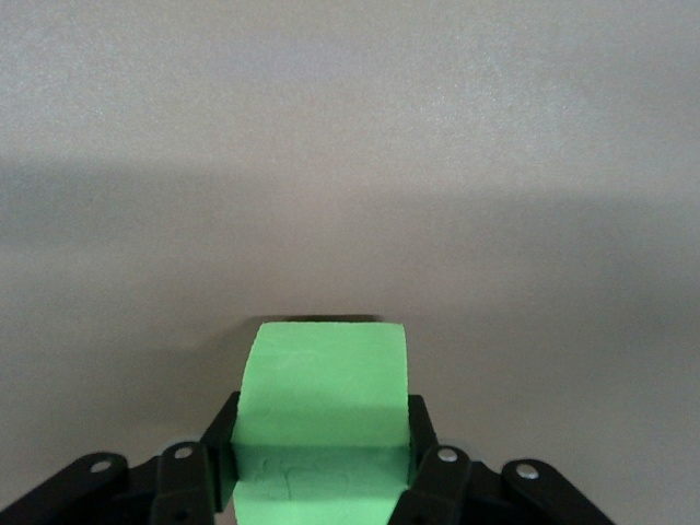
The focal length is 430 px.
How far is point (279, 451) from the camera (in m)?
0.123
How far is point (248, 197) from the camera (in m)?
0.170
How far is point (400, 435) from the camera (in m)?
0.126
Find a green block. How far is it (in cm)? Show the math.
Pixel: (322, 429)
Endpoints: (236, 423), (407, 423)
Size in the image = 407 - 236 = 171 px
Real size ≈ 5.2 cm
Depth = focal length * real size / size in the image = 430 * 5.2 / 171 = 13.1 cm
